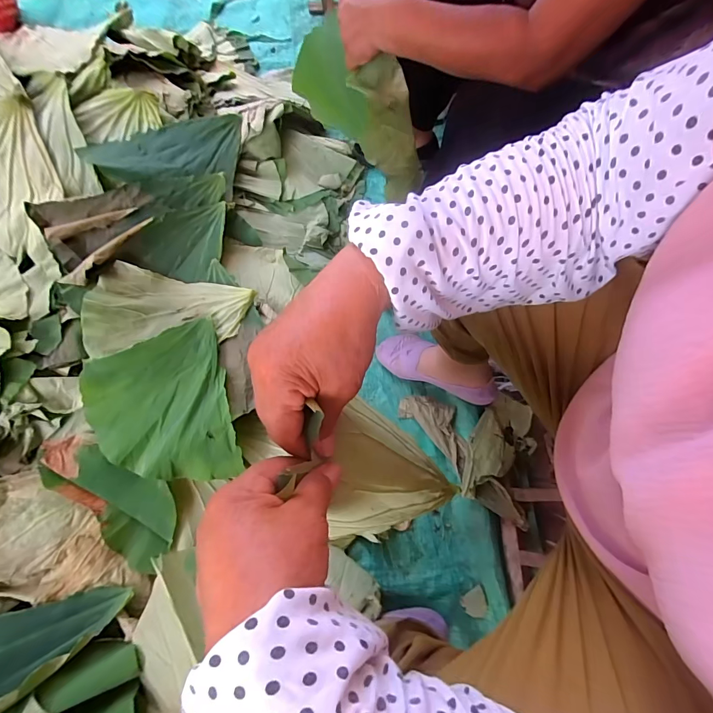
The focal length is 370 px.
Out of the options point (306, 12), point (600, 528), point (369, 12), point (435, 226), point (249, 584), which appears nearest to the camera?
point (249, 584)

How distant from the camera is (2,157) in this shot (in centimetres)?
75.1

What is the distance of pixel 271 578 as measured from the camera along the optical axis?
0.176m

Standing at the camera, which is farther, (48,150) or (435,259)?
(48,150)

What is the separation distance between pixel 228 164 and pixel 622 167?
2.827ft

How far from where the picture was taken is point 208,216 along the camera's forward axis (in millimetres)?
799

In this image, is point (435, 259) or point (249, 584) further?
point (435, 259)

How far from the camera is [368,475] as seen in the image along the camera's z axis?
1.027 ft

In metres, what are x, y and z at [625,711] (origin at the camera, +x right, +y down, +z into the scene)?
(0.176, 0.231, 0.243)

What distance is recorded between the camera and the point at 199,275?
77.5 centimetres

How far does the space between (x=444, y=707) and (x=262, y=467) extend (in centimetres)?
15.3

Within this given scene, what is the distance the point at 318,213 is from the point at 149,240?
1.269ft

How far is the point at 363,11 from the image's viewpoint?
474mm

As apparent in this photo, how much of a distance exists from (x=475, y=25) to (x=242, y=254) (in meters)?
0.594

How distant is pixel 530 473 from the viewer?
717 mm

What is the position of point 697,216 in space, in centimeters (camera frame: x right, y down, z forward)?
(20.1, -8.3, 22.0)

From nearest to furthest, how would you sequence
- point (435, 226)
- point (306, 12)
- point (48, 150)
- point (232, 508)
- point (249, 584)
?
point (249, 584) → point (232, 508) → point (435, 226) → point (48, 150) → point (306, 12)

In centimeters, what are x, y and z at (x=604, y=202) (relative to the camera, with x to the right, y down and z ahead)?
(17.2, -10.7, 25.8)

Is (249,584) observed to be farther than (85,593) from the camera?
No

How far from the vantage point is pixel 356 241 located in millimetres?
245

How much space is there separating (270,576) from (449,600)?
23.18 inches

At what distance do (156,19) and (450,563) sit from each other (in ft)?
6.866

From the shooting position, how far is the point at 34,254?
0.713 metres
